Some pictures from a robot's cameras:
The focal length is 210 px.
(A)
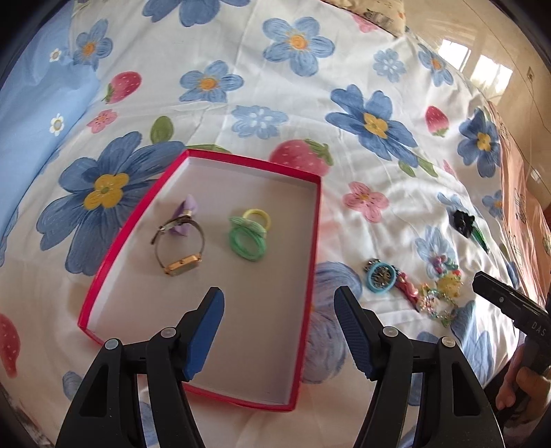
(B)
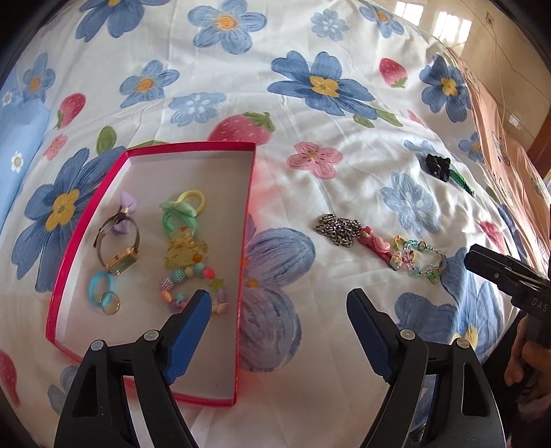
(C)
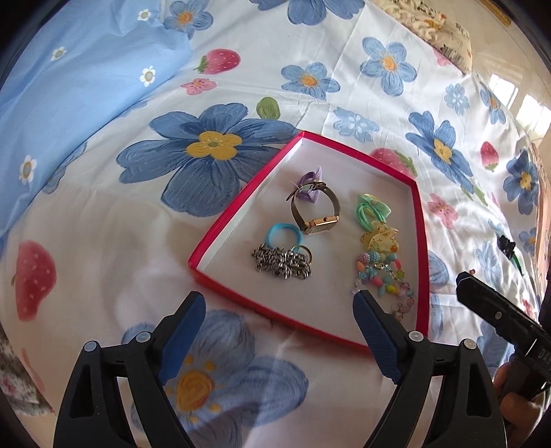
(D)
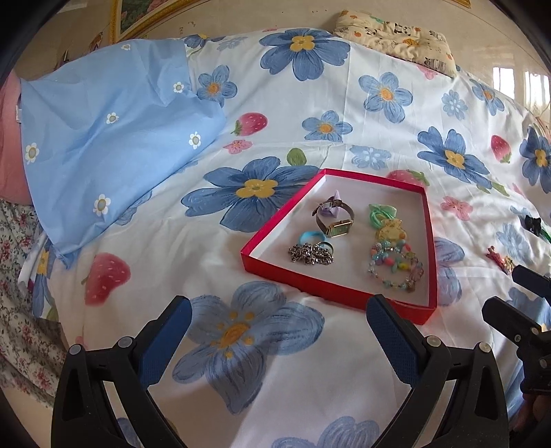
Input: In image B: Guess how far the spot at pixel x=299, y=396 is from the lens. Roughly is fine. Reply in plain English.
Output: The spot at pixel x=299, y=396 has a depth from the camera of 125 mm.
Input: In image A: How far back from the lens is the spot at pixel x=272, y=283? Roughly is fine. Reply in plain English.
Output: The spot at pixel x=272, y=283 sits 219 mm from the camera.
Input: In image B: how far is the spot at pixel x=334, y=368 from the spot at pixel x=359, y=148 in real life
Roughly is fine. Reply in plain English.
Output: The distance separating the spot at pixel x=359, y=148 and the spot at pixel x=334, y=368 is roughly 320 mm.
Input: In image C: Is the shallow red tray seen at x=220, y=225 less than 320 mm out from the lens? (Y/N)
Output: Y.
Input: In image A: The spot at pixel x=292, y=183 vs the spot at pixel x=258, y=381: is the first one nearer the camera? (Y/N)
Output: N.
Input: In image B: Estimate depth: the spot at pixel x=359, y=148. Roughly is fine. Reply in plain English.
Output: In camera coordinates, the spot at pixel x=359, y=148 has a depth of 315 mm.
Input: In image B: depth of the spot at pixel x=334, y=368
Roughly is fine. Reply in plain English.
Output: The spot at pixel x=334, y=368 is at a depth of 137 mm.
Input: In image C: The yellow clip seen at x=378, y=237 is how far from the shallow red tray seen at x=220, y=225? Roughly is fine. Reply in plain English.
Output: The actual distance between the shallow red tray seen at x=220, y=225 and the yellow clip seen at x=378, y=237 is close to 162 mm.
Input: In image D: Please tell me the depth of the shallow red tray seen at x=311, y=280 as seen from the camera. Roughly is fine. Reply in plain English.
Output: Looking through the camera, the shallow red tray seen at x=311, y=280 is about 197 mm away.
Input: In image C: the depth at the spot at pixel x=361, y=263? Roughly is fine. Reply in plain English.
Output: The spot at pixel x=361, y=263 lies at roughly 204 mm from the camera.
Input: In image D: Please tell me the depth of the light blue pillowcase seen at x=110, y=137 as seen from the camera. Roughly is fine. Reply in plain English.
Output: The depth of the light blue pillowcase seen at x=110, y=137 is 385 mm.
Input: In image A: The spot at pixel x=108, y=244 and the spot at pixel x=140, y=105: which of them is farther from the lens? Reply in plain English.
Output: Between the spot at pixel x=108, y=244 and the spot at pixel x=140, y=105, the more distant from the lens is the spot at pixel x=140, y=105.
